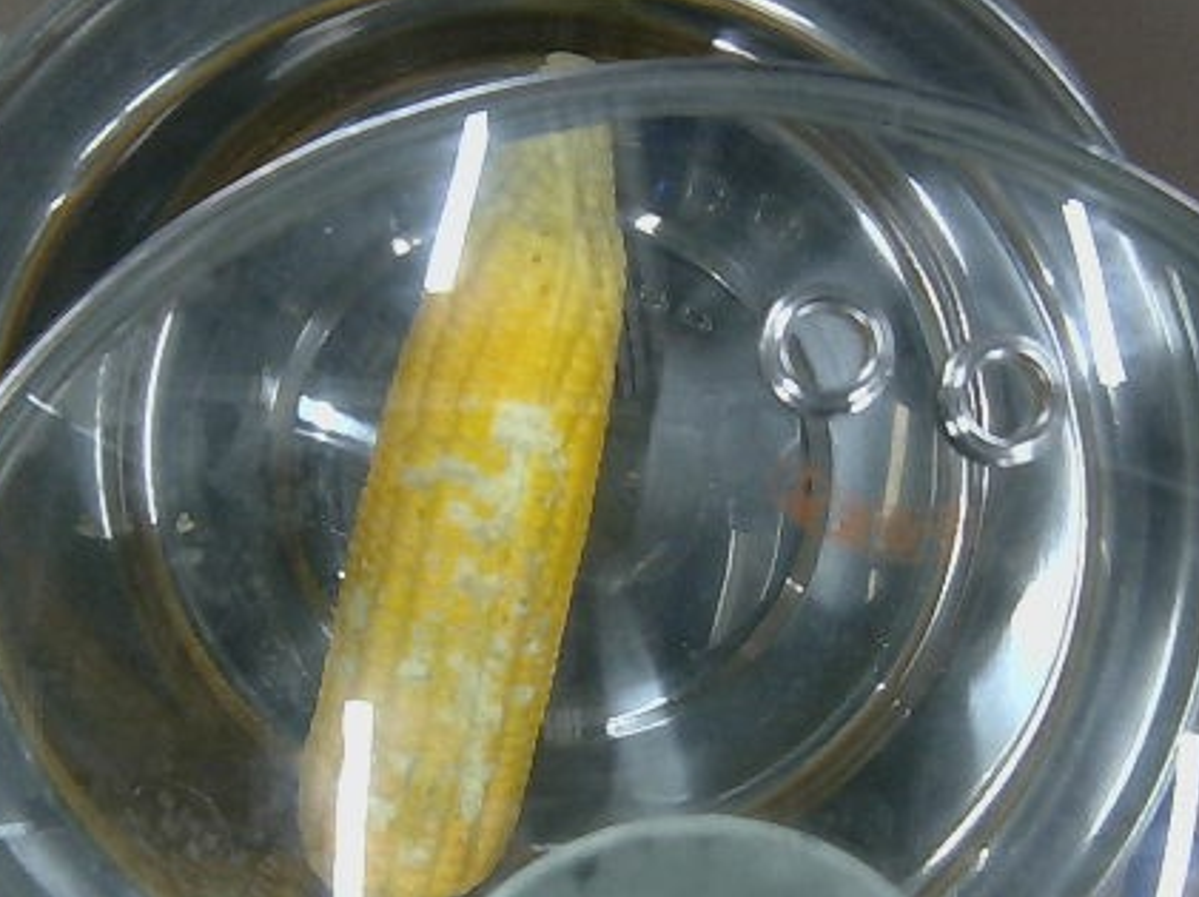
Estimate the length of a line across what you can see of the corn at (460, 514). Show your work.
Physical size ≈ 4.4 cm
Opposite edges: (365, 492), (581, 543)
Apparent size = √((581 - 365)² + (543 - 492)²) = 222 px
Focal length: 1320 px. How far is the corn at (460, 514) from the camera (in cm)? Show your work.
Distance from the camera = focal length × physical size / apparent size = 1320 × 4.4 / 222 = 26.2 cm
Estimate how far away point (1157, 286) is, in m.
0.223
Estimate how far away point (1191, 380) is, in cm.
22.9
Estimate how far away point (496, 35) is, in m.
0.232
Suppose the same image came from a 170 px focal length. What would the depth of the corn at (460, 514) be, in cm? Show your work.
Distance from the camera = focal length × physical size / apparent size = 170 × 4.4 / 222 = 3.4 cm
